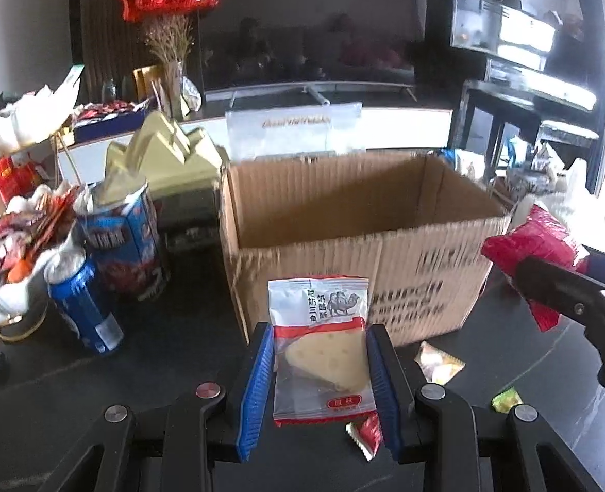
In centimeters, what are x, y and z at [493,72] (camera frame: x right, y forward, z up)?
(89.3, 114.0, 83.3)

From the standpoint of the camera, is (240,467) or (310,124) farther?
(310,124)

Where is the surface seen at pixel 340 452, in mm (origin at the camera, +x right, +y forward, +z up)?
(30, 223, -173)

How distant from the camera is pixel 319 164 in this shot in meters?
0.322

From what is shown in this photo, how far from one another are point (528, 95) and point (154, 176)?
6.107ft

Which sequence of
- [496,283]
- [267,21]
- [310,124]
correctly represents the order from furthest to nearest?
1. [267,21]
2. [310,124]
3. [496,283]

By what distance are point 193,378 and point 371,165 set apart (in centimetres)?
29.1

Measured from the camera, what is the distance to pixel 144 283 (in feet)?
1.130

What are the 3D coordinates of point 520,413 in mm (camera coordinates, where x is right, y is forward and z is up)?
(55, 59, -43)

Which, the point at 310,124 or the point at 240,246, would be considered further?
the point at 310,124

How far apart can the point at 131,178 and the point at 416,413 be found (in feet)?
1.426

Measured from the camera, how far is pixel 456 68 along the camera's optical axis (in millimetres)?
1308

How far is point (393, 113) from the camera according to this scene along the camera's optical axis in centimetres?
135.3

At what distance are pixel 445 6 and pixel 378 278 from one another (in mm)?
1749

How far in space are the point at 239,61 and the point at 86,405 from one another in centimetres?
154.3

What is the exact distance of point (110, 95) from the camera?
1.291 m

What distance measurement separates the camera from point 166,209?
1.240 ft

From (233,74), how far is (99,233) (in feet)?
4.554

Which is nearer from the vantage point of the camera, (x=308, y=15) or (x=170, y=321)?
(x=170, y=321)

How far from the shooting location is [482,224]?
0.714ft

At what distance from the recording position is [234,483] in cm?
20.1

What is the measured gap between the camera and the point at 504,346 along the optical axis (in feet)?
0.965

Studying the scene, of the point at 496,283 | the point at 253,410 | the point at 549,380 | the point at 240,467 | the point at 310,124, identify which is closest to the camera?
the point at 253,410
